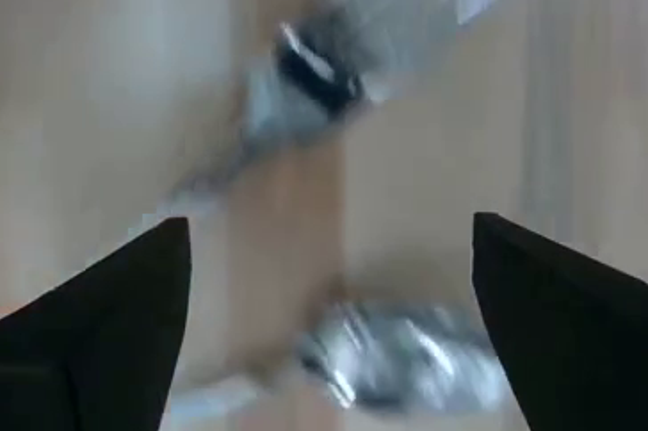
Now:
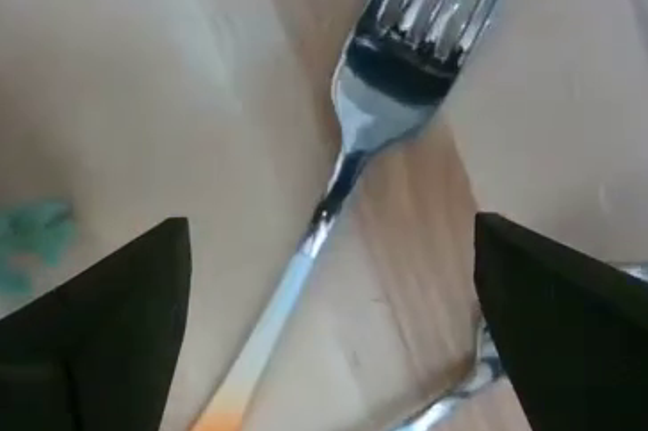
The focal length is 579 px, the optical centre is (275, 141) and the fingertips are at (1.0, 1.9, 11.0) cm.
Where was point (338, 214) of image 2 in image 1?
[223, 191]
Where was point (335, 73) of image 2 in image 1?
[260, 58]
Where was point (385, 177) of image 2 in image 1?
[271, 171]
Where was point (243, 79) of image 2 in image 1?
[175, 30]
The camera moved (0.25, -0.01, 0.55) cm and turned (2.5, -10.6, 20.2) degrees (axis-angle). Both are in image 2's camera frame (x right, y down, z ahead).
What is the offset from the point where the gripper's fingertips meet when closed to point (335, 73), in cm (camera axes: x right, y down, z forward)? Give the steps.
Same point in image 1: (260, 58)
Lens distortion: small
Without the rotation = (260, 58) rotated by (-2.5, 10.6, -20.2) degrees = (342, 74)
Shift in x = 342 - 335 = 7 px, too small to triangulate
Estimated depth ≈ 13.4 cm
Right of the camera = (x - centre x) × depth / focal length = (335 - 275) × 13.4 / 579 = 1.4 cm
Down from the camera = (y - centre y) × depth / focal length = (73 - 141) × 13.4 / 579 = -1.6 cm
Offset = (right, down, depth) - fingertips = (1.4, -1.6, 13.4) - (1.0, 1.9, 11.0) = (0.4, -3.5, 2.4) cm
Is that point where the fingertips would close? no
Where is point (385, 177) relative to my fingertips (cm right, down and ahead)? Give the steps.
Same point in image 1: (271, 171)
Lens distortion: small
Without the rotation = (271, 171) rotated by (-2.5, 10.6, -20.2) degrees = (393, 177)
Shift in x = 393 - 385 = 8 px, too small to triangulate
Estimated depth ≈ 13.6 cm
Right of the camera = (x - centre x) × depth / focal length = (385 - 275) × 13.6 / 579 = 2.6 cm
Down from the camera = (y - centre y) × depth / focal length = (177 - 141) × 13.6 / 579 = 0.8 cm
Offset = (right, down, depth) - fingertips = (2.6, 0.8, 13.6) - (1.0, 1.9, 11.0) = (1.6, -1.1, 2.6) cm
Is that point where the fingertips would close? no
